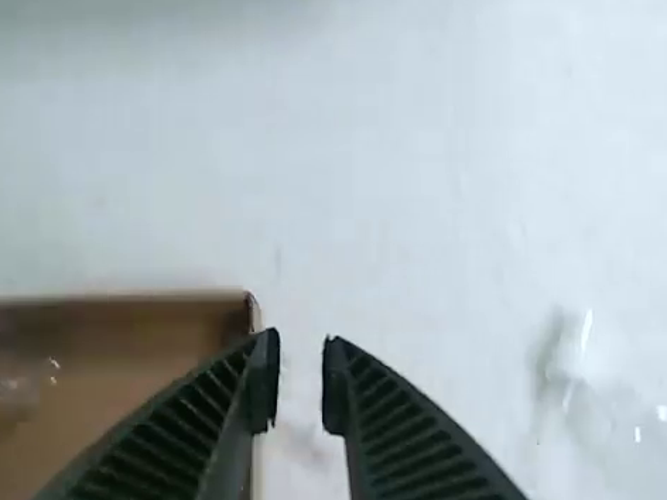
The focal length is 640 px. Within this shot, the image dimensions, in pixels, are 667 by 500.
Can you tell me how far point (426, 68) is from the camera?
1.460ft

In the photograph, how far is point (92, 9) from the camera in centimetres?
48.0

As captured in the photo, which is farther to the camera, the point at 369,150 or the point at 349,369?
the point at 369,150

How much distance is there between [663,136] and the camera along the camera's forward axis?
1.353ft

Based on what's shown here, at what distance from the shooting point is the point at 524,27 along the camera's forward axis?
0.456m

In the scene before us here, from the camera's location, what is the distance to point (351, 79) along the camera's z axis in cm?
44.3

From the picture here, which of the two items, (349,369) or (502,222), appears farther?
(502,222)

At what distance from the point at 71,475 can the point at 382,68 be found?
0.399m

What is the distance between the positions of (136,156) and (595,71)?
0.313 metres

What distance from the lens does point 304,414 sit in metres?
0.344

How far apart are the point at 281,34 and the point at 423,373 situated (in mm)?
264

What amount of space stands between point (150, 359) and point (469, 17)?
321 millimetres

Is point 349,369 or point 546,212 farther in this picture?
point 546,212

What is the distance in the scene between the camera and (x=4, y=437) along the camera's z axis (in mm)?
339

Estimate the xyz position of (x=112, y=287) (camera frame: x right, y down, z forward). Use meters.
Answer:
(-0.133, 0.022, 0.380)

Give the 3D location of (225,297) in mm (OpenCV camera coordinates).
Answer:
(-56, 25, 330)

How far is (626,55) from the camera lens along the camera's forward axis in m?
0.441

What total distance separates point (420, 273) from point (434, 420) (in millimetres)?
271

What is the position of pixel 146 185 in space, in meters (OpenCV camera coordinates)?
(-0.122, -0.042, 0.414)

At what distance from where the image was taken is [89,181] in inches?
16.48

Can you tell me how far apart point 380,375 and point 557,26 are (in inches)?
16.04
